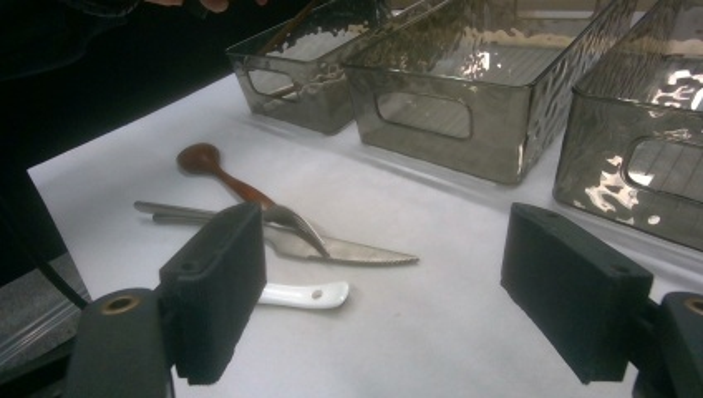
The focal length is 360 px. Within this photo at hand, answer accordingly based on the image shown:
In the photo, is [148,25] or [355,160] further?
[148,25]

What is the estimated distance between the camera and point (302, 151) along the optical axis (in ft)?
1.16

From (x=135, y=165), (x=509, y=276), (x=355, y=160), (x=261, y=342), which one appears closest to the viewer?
(x=509, y=276)

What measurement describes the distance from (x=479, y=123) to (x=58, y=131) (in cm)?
126.4

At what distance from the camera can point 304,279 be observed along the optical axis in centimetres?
23.1

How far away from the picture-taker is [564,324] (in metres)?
0.08

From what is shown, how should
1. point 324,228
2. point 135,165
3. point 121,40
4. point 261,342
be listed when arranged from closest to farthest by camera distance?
point 261,342, point 324,228, point 135,165, point 121,40

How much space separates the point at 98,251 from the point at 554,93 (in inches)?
14.52

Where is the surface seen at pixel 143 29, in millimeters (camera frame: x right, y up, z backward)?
(-583, 477, -1004)

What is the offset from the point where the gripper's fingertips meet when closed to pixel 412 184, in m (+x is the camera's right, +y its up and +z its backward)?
(0.039, 0.018, -0.169)

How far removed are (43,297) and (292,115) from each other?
4.700 feet

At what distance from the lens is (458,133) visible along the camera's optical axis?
0.899 ft

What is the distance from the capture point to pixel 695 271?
18.4 centimetres

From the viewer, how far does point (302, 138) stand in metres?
0.37

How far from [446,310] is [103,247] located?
0.28m

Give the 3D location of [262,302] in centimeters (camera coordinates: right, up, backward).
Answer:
(-5.4, -6.3, -22.0)

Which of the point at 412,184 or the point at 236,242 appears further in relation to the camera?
the point at 412,184

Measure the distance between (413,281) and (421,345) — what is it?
0.131ft

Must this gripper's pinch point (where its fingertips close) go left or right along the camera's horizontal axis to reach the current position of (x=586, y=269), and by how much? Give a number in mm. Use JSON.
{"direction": "right", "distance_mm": 38}

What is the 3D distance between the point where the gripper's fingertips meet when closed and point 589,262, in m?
0.06

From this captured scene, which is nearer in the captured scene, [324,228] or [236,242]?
[236,242]

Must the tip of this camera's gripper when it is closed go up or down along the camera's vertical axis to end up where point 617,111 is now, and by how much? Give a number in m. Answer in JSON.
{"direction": "up", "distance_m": 0.049}

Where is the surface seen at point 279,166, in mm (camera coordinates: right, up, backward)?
(-67, 30, -340)

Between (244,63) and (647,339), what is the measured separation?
0.40m

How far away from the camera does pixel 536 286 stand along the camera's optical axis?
0.09m

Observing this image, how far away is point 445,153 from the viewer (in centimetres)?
27.5

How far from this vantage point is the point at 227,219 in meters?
0.08
